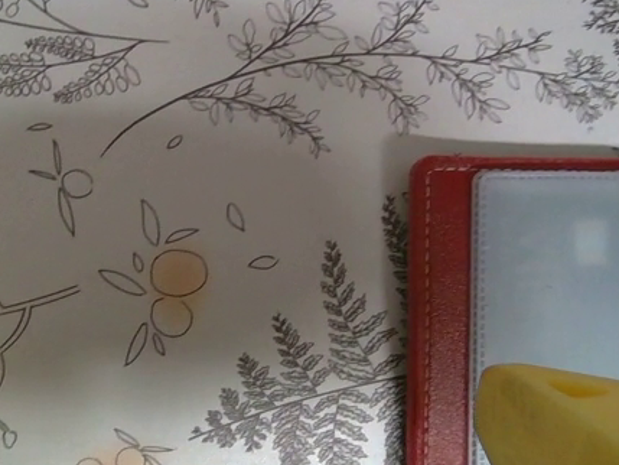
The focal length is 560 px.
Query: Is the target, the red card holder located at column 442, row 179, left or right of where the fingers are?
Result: Right
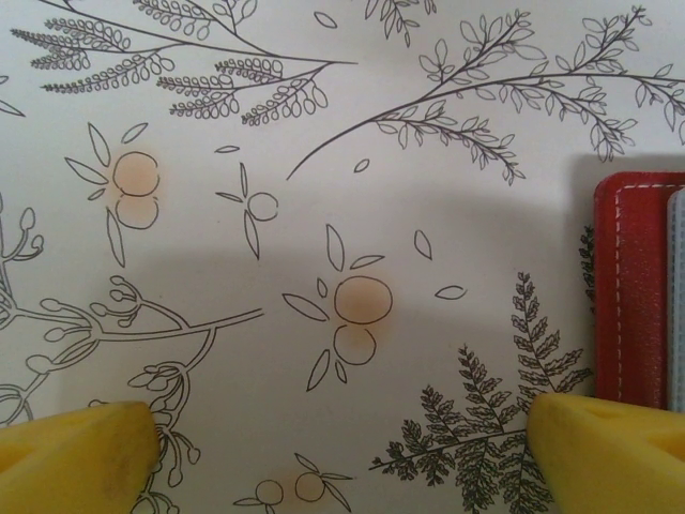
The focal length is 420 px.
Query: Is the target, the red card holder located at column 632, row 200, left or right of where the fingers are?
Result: Right
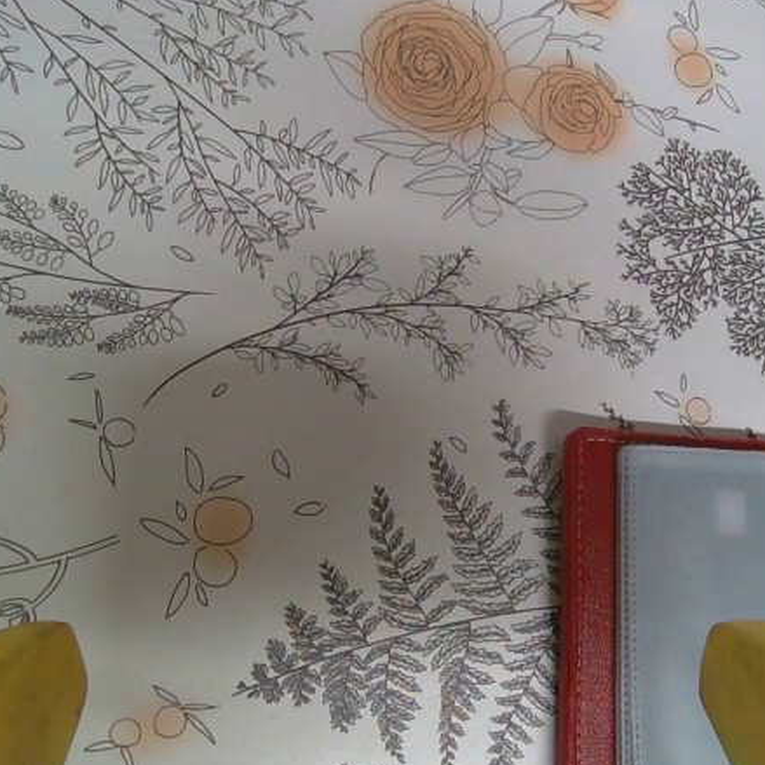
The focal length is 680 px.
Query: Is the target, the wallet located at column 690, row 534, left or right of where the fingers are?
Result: Right
